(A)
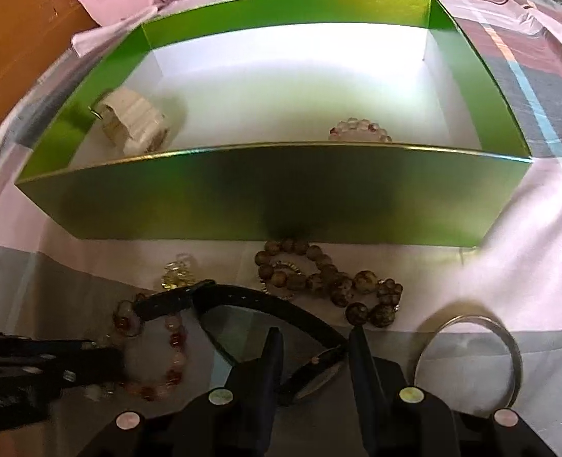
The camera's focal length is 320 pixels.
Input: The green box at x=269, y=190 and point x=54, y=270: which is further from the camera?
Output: point x=54, y=270
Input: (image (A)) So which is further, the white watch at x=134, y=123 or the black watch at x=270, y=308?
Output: the white watch
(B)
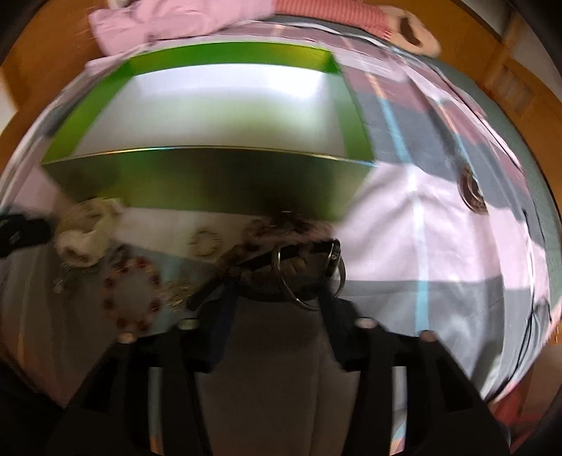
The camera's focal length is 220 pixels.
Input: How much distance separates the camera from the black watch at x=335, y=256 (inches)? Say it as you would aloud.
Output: five inches
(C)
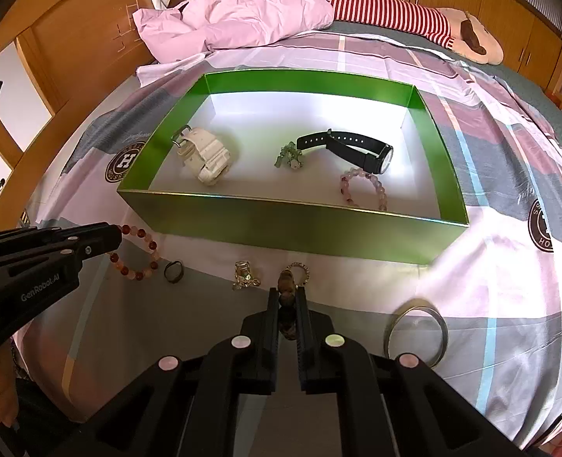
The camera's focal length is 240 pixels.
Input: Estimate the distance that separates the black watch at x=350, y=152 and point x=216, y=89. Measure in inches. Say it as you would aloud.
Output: eight inches
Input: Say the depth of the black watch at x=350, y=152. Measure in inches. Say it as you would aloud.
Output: nine inches
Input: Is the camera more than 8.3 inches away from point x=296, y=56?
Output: yep
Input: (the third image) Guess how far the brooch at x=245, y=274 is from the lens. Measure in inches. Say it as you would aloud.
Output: eight inches
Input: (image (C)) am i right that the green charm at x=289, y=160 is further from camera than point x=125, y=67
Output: nope
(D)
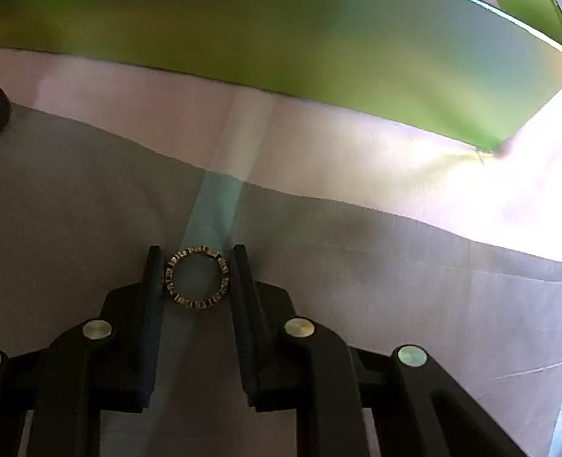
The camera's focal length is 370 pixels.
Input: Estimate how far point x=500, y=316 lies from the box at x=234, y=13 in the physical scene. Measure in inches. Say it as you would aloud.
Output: six inches
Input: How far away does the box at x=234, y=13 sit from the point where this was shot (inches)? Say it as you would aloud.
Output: four inches
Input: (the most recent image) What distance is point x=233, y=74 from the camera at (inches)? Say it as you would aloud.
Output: six inches
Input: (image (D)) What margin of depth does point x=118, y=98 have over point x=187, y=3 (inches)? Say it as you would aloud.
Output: one inch
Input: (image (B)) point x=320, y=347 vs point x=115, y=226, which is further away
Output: point x=115, y=226
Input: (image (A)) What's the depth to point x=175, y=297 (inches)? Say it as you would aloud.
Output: six inches
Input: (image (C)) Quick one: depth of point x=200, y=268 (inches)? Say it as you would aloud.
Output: eight inches
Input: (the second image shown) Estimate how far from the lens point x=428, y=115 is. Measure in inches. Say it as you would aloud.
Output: eleven inches
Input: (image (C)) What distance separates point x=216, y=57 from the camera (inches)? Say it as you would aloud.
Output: seventeen inches
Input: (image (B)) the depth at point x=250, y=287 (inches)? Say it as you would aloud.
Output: five inches
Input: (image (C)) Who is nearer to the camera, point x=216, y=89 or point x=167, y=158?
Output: point x=167, y=158
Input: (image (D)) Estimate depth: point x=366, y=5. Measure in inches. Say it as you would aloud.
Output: four inches
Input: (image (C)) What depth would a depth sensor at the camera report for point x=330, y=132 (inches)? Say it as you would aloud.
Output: ten inches
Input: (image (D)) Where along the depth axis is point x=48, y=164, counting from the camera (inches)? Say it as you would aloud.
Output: five inches
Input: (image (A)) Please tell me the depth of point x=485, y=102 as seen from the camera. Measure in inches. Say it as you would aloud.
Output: five inches
